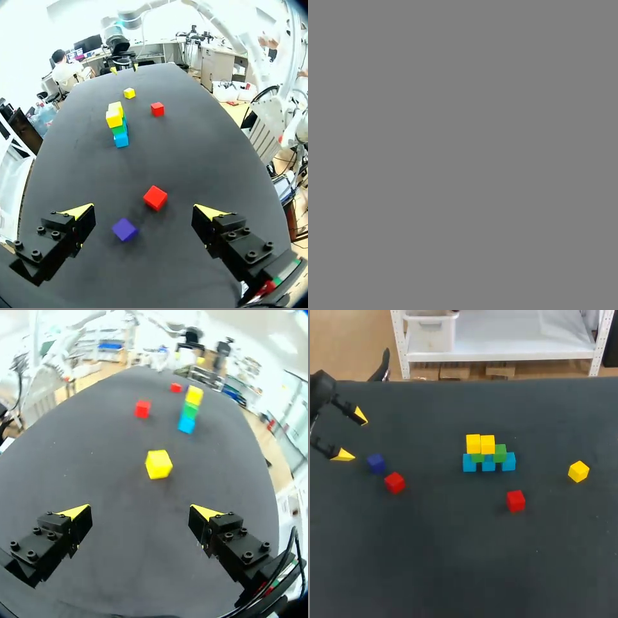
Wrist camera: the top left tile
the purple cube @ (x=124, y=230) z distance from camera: 18.9 cm
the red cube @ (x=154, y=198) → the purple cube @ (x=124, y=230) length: 7.4 cm
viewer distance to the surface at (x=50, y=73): 185.0 cm
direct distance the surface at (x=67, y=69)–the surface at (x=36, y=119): 88.7 cm
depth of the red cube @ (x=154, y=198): 22.2 cm
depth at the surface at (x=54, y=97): 168.6 cm
